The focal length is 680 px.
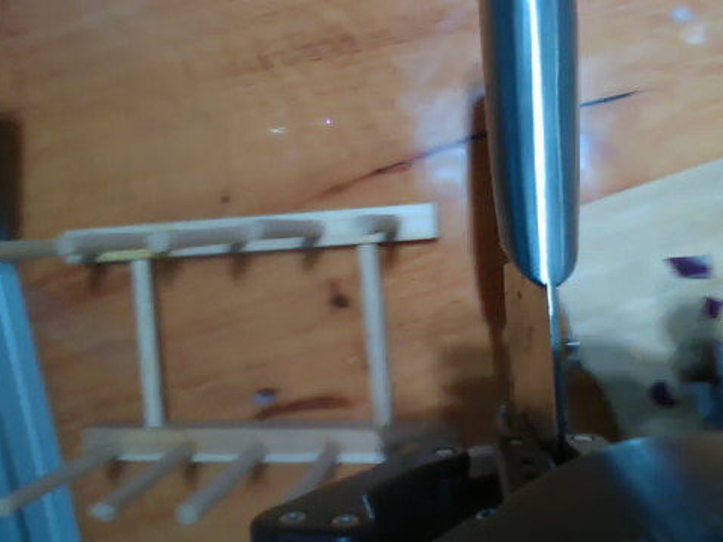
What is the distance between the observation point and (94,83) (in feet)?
1.353

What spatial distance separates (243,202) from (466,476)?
28.9 centimetres

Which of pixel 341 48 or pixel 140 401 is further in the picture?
pixel 140 401

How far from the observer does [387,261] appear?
0.383 m

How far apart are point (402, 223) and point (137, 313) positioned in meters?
0.167

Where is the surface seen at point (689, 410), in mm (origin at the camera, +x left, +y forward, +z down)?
(-166, 335, 71)

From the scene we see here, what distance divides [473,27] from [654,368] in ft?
0.668

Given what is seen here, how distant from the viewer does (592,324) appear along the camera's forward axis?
344mm

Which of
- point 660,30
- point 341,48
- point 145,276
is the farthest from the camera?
point 145,276

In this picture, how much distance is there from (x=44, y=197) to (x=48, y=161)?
0.022 metres

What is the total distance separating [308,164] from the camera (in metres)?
0.389

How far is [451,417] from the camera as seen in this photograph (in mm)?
380

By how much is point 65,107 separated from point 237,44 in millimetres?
111

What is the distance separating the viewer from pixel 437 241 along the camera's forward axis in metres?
0.376

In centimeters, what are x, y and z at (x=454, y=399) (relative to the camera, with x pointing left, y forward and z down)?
(-5.2, 37.9, 7.2)

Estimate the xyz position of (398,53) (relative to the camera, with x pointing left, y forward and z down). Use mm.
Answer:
(-20, 376, -120)

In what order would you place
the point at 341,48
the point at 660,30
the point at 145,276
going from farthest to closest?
the point at 145,276, the point at 341,48, the point at 660,30

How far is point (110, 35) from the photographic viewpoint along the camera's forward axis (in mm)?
409

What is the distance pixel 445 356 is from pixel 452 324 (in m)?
0.018

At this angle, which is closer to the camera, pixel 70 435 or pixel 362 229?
pixel 362 229

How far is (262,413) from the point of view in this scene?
0.403 meters

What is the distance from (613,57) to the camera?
35.2 centimetres

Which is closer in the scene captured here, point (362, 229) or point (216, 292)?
point (362, 229)
